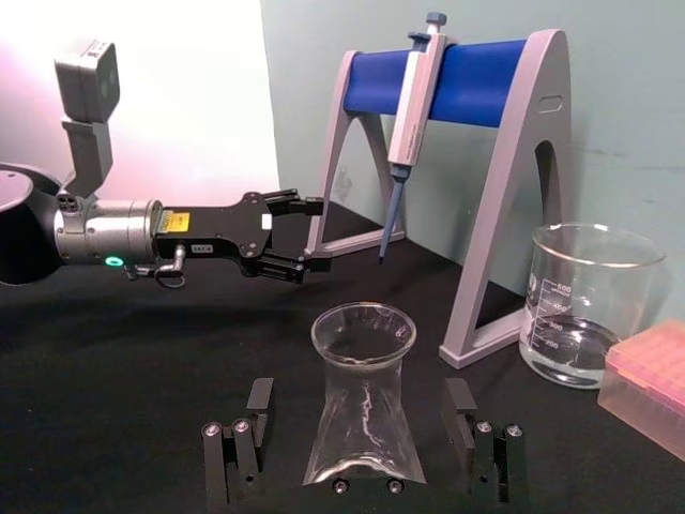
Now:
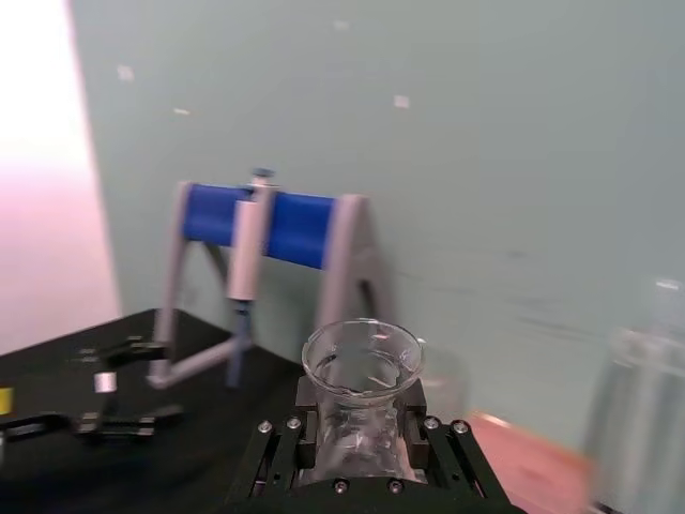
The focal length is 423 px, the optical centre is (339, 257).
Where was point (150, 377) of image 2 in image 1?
[303, 249]
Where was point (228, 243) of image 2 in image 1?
[390, 110]
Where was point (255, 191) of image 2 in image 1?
[426, 39]
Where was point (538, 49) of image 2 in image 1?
out of view
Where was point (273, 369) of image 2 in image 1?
[420, 260]
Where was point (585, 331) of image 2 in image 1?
out of view
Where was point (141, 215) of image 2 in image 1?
[304, 107]
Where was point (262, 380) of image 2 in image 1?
[409, 267]
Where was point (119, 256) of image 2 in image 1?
[282, 151]
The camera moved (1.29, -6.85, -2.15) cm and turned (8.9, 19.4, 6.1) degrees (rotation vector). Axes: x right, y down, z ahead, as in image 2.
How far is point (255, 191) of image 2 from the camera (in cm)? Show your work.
Match in image 1: (426, 39)
Lens distortion: small
Without the rotation = (426, 39) rotated by (-8.9, -19.4, -6.1) degrees = (262, 117)
Shift in y = 117 − 191 = -74 px
Pixels from centre = 117 − 257 = -140 px
Depth = (focal length × move down − pixels from centre × move ahead) ÷ shift = (423 × (-6.85) − (-140) × (-2.15)) ÷ (-74) = (-2897.55 − 301) ÷ (-74) = -3198.55 ÷ (-74) = 43.2 cm
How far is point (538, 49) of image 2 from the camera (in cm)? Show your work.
Match in image 1: out of view, so can't triangulate
Depth by eye ≈ 33.8 cm
